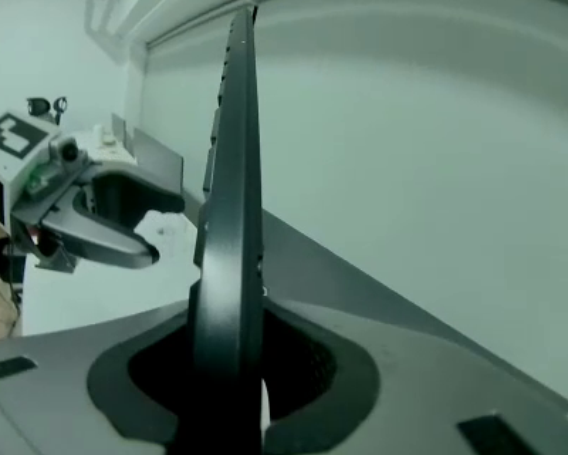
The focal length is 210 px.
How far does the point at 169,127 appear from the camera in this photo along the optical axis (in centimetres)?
114.0

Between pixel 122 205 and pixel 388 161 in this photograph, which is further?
pixel 388 161

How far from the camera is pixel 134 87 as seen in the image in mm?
1356

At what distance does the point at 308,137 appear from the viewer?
2.092 feet

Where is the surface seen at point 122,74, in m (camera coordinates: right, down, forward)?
(-1.497, -1.445, 1.347)

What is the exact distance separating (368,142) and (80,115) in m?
2.295

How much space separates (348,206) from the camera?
615 millimetres

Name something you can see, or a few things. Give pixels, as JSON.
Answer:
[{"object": "keyboard", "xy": [236, 179]}]

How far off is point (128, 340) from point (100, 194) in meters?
0.183

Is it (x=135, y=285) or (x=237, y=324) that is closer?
(x=237, y=324)

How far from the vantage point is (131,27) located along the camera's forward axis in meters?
0.993

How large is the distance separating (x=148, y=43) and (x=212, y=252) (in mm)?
2283

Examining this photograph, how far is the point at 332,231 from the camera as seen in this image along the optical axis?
657 mm

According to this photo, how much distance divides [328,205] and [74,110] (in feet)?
7.414

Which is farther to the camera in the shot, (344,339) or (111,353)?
(344,339)

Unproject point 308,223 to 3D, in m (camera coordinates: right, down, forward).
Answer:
(0.079, -0.010, 0.699)

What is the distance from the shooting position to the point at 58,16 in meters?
0.631

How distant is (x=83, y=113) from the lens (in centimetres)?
123.2
